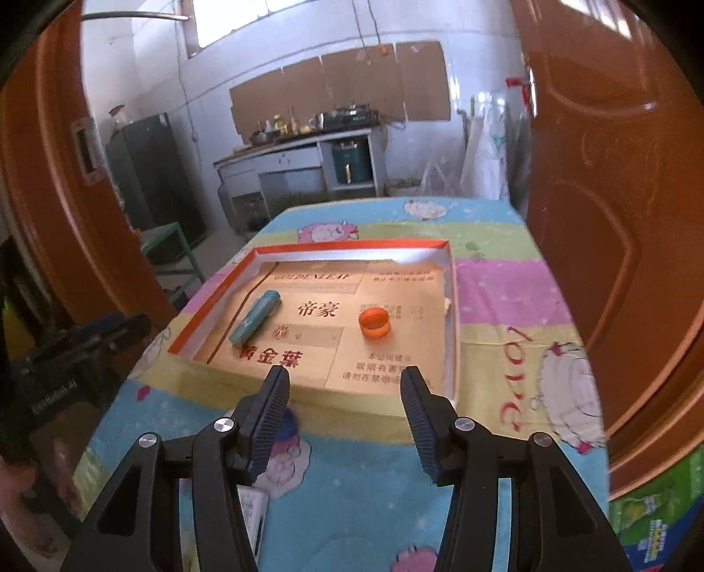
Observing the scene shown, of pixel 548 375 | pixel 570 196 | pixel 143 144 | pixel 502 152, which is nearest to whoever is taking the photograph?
pixel 548 375

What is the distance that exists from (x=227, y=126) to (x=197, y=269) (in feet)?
4.789

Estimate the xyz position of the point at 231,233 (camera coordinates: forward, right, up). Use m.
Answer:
(2.492, -1.159, 0.679)

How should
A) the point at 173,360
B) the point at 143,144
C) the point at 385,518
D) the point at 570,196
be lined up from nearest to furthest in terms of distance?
the point at 385,518, the point at 173,360, the point at 570,196, the point at 143,144

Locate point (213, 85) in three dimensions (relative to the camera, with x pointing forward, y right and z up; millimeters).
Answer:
(1686, -1240, 1998)

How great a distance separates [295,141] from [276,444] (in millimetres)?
1720

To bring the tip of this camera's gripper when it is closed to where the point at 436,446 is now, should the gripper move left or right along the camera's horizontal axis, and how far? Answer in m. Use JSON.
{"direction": "right", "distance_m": 0.025}

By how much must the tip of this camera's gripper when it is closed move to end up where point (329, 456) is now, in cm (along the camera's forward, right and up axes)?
(5.2, -1.4, -8.1)

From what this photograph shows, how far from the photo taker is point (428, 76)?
1.364 metres

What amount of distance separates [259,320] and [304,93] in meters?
2.146

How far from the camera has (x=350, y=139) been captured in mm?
1503

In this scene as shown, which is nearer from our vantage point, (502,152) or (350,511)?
(350,511)

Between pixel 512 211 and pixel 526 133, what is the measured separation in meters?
1.140

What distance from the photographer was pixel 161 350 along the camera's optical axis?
307 mm

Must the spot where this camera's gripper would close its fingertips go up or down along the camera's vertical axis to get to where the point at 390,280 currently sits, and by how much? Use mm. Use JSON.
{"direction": "up", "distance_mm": 62}

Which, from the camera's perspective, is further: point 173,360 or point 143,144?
point 143,144

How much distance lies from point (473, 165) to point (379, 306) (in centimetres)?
126.7

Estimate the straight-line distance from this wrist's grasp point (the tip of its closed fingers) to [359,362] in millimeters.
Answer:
120

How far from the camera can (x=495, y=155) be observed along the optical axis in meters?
1.035

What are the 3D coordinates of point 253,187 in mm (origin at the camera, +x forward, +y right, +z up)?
(1783, -686, 834)

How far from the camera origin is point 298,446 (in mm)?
192

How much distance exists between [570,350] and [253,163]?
196.3cm

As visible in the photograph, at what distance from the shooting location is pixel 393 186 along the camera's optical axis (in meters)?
1.761

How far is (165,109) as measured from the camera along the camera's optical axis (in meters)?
1.885

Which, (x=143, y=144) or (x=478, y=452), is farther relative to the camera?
(x=143, y=144)

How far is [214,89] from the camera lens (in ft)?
5.623

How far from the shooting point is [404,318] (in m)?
0.275
